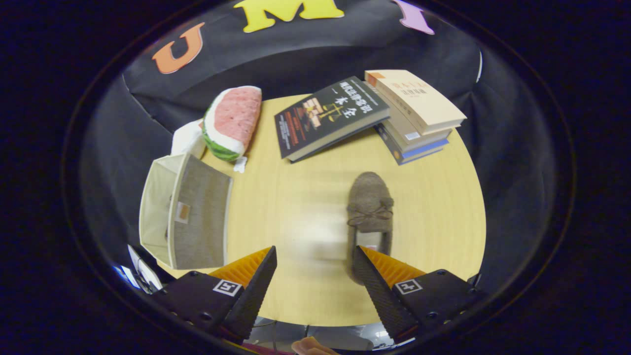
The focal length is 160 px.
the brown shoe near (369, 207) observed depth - 9.7 inches
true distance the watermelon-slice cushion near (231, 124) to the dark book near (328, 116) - 9.2 inches
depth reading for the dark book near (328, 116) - 12.7 inches
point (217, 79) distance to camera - 16.3 inches
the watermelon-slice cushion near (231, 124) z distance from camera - 12.8 inches
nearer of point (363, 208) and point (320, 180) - point (363, 208)
